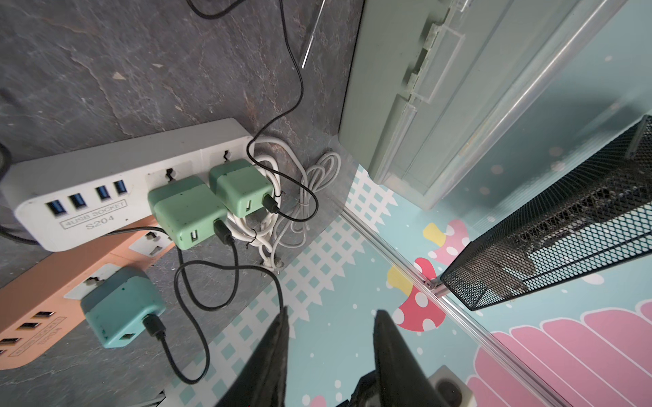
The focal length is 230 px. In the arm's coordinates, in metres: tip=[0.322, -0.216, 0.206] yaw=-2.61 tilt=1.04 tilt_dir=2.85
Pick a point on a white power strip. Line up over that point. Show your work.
White power strip: at (73, 195)
Going straight down, the gripper lands at: (106, 94)
Error right in the picture ≈ -0.054 m
Error up in the picture ≈ -0.021 m
Picture right, in the arm's axes = (cos(yaw), sin(yaw)) = (cos(-2.61), sin(-2.61)) = (-0.862, -0.507)
Picture up, in the arm's axes = (-sin(yaw), cos(yaw)) = (0.507, -0.862)
Move = error right · picture right + error up · picture up = -0.054 · (-0.862, -0.507) + (-0.021) · (0.507, -0.862) = (0.036, 0.045) m
Goal = tip + move = (0.322, -0.216) + (0.036, 0.045) = (0.358, -0.171) m
Distance to move = √(0.036² + 0.045²) = 0.058 m
Lined up to begin with (within 0.02 m)? 0.058 ≥ 0.02, so no
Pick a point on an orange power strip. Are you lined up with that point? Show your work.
Orange power strip: at (64, 287)
Going straight down, the gripper lands at: (106, 94)
Error right in the picture ≈ -0.115 m
Error up in the picture ≈ -0.073 m
Picture right, in the arm's axes = (cos(yaw), sin(yaw)) = (cos(-2.61), sin(-2.61)) = (-0.862, -0.507)
Picture up, in the arm's axes = (-sin(yaw), cos(yaw)) = (0.507, -0.862)
Move = error right · picture right + error up · picture up = -0.115 · (-0.862, -0.507) + (-0.073) · (0.507, -0.862) = (0.062, 0.121) m
Goal = tip + move = (0.322, -0.216) + (0.062, 0.121) = (0.384, -0.095) m
Distance to move = √(0.062² + 0.121²) = 0.136 m
Lined up (within 0.02 m)? 0.136 ≥ 0.02, so no
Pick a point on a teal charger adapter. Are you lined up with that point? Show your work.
Teal charger adapter: at (116, 307)
Going straight down, the gripper lands at: (106, 94)
Error right in the picture ≈ -0.107 m (measured in the arm's xy plane; from this camera angle, the point appears right of the landing spot)
Error up in the picture ≈ -0.093 m
Picture right, in the arm's axes = (cos(yaw), sin(yaw)) = (cos(-2.61), sin(-2.61)) = (-0.862, -0.507)
Picture up, in the arm's axes = (-sin(yaw), cos(yaw)) = (0.507, -0.862)
Move = error right · picture right + error up · picture up = -0.107 · (-0.862, -0.507) + (-0.093) · (0.507, -0.862) = (0.045, 0.134) m
Goal = tip + move = (0.322, -0.216) + (0.045, 0.134) = (0.367, -0.082) m
Distance to move = √(0.045² + 0.134²) = 0.141 m
Lined up (within 0.02 m)? 0.141 ≥ 0.02, so no
